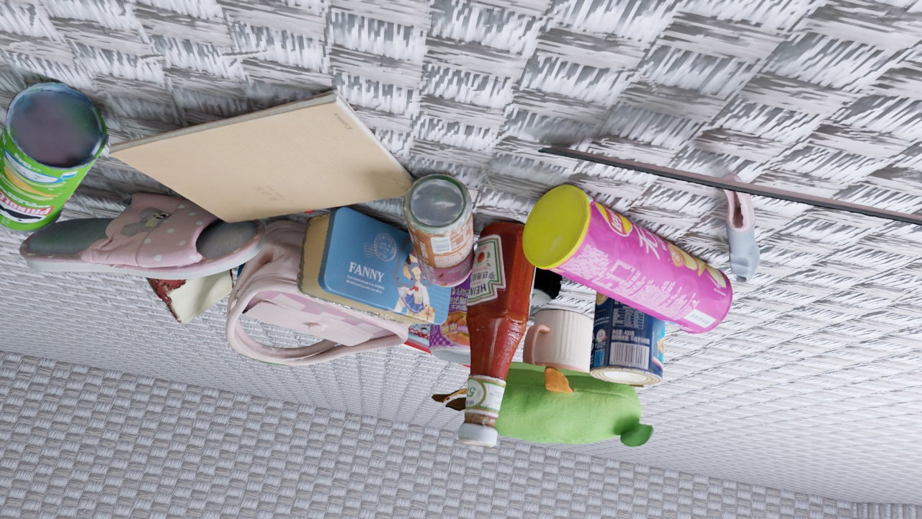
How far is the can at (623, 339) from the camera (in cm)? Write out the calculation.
Edge pixels: (613, 299), (613, 382)
True size across the view: about 8.8 cm
Size in pixels = 382 - 299 = 83 px
Focal length: about 660 px
Depth = focal length * true size / size in pixels = 660 * 8.8 / 83 = 70.0 cm
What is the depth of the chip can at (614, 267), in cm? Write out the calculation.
Edge pixels: (528, 214), (732, 302)
True size across the view: about 19.7 cm
Size in pixels = sqrt((732 - 528)^2 + (302 - 214)^2) = 222 px
Depth = focal length * true size / size in pixels = 660 * 19.7 / 222 = 58.6 cm
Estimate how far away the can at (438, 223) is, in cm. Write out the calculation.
Edge pixels: (437, 174), (442, 286)
True size across the view: about 10.4 cm
Size in pixels = sqrt((442 - 437)^2 + (286 - 174)^2) = 112 px
Depth = focal length * true size / size in pixels = 660 * 10.4 / 112 = 61.3 cm
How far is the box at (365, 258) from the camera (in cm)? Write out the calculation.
Edge pixels: (302, 244), (451, 289)
True size across the view: about 16.0 cm
Size in pixels = sqrt((451 - 302)^2 + (289 - 244)^2) = 156 px
Depth = focal length * true size / size in pixels = 660 * 16.0 / 156 = 67.7 cm
